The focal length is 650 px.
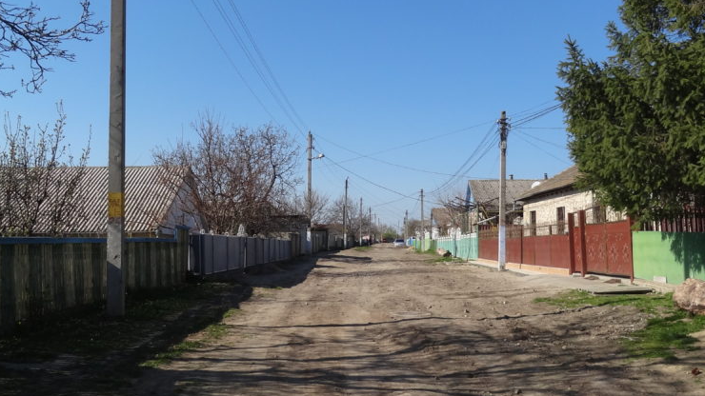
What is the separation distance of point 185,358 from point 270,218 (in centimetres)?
2911

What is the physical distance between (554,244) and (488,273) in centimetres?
429

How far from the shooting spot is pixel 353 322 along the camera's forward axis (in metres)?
11.6

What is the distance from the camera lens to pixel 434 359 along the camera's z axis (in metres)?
8.14

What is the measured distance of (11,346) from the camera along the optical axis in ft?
26.6

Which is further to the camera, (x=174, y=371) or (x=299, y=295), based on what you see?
(x=299, y=295)

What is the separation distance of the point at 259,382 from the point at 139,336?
143 inches

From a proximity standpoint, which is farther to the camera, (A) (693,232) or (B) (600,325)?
(A) (693,232)

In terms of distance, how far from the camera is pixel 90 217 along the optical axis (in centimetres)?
3268

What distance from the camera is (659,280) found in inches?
571

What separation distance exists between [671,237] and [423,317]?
6.19 m

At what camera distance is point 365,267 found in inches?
1300

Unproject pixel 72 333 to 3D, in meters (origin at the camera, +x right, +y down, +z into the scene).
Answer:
(-3.99, 1.94, 9.39)

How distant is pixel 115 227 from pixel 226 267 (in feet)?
40.3

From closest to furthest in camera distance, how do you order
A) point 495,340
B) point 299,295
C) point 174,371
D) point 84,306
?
point 174,371 < point 495,340 < point 84,306 < point 299,295

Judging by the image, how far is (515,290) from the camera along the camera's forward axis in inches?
683

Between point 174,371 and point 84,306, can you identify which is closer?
point 174,371

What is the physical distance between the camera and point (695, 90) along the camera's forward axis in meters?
10.5

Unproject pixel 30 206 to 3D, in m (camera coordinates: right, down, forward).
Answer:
(-7.73, 0.19, 15.79)

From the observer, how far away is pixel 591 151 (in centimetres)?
1205

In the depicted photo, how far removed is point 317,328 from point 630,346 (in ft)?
15.9

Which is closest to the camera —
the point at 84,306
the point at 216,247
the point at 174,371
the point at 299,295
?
the point at 174,371

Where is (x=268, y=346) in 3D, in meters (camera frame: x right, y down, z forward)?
(-1.17, 2.07, 9.04)
